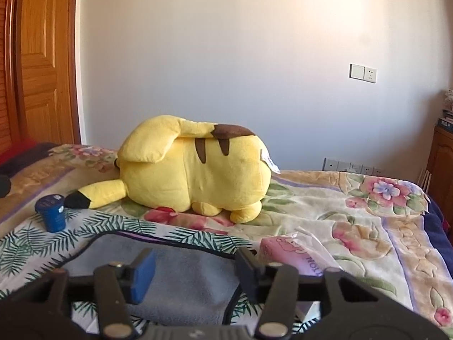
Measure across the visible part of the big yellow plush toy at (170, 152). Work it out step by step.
Real span ≈ 22.1 cm
Edges: (166, 206), (174, 116)
Span in pixels = √((174 - 166)² + (206 - 116)²) = 90 px
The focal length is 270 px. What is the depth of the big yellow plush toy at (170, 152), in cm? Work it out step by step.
Distance = focal length × real span / span in pixels = 270 × 22.1 / 90 = 66.3 cm
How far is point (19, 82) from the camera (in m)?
0.759
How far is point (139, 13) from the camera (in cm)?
141.4
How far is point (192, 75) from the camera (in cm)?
151.7
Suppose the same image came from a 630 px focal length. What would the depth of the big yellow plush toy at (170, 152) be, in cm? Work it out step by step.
Distance = focal length × real span / span in pixels = 630 × 22.1 / 90 = 154.7 cm
